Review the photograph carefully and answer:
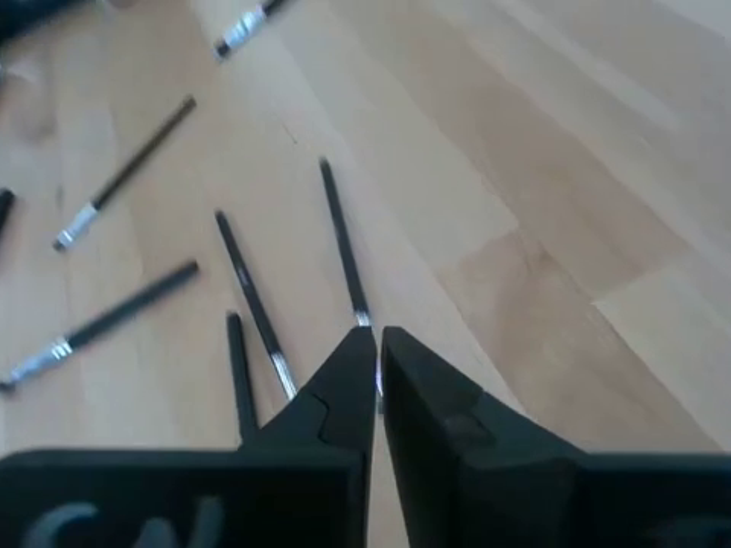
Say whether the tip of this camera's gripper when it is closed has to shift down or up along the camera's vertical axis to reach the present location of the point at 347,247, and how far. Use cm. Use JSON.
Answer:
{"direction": "up", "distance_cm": 3.2}

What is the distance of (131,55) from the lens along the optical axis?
414 mm

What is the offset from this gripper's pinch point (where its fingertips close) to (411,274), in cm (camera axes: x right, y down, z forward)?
(1.8, -1.8, 12.7)

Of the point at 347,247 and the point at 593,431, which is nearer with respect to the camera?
the point at 593,431

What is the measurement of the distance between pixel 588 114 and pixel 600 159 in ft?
0.100

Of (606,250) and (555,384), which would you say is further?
(606,250)

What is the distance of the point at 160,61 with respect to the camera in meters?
0.395

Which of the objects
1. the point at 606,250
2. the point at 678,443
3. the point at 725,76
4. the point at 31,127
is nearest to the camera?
the point at 678,443

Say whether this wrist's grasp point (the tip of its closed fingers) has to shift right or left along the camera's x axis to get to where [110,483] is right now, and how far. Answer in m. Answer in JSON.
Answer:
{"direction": "left", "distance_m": 0.021}

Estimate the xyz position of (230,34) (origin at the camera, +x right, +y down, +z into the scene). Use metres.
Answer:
(-0.108, -0.191, 0.386)

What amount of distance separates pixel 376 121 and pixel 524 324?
0.153 m

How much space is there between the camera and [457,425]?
0.216ft

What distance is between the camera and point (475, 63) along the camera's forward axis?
11.76 inches

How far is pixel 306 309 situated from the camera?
0.791 feet

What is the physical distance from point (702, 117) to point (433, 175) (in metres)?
0.127

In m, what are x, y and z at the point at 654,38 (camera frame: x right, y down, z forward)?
(0.155, -0.126, 0.273)

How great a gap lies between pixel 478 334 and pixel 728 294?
0.312 feet

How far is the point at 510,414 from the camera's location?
6.9 cm

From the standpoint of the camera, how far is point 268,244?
269mm

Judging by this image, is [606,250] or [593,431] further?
[606,250]

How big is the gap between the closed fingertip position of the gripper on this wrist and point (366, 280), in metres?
0.133

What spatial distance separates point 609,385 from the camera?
19.2 cm

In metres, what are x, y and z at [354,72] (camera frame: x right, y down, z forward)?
(-0.008, -0.133, 0.324)

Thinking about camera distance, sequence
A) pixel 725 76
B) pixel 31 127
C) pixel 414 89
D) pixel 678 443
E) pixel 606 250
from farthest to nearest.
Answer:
pixel 31 127, pixel 414 89, pixel 725 76, pixel 606 250, pixel 678 443

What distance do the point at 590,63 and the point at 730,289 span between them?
0.477ft

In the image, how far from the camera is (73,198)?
1.096 ft

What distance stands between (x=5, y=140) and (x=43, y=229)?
13.9cm
